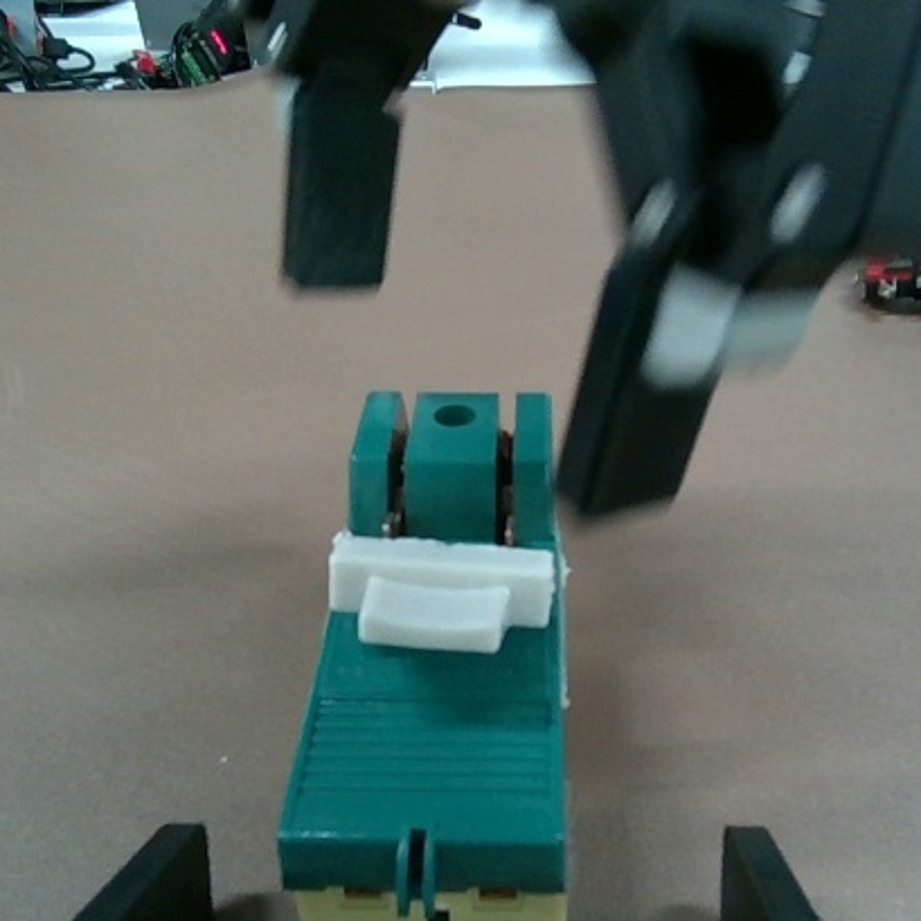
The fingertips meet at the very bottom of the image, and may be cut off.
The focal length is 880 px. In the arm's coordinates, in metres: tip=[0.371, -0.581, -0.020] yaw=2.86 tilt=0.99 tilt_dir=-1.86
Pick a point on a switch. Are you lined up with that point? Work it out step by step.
Switch: at (431, 732)
Going straight down, the gripper lands at: (467, 880)
Error right in the image ≈ -0.003 m
Error up in the image ≈ 0.001 m
Image right, in the arm's axes = (cos(yaw), sin(yaw)) = (cos(2.86), sin(2.86)) = (-0.961, 0.278)
Image up, in the arm's axes = (-sin(yaw), cos(yaw)) = (-0.278, -0.961)
Move = error right × image right + error up × image up = -0.003 × (-0.961, 0.278) + 0.001 × (-0.278, -0.961) = (0.003, -0.002) m
Target = tip + move = (0.371, -0.581) + (0.003, -0.002) = (0.374, -0.583) m
Distance to move = √(0.003² + (-0.002)²) = 0.004 m
Lined up (within 0.02 m)? 0.004 < 0.02, so yes
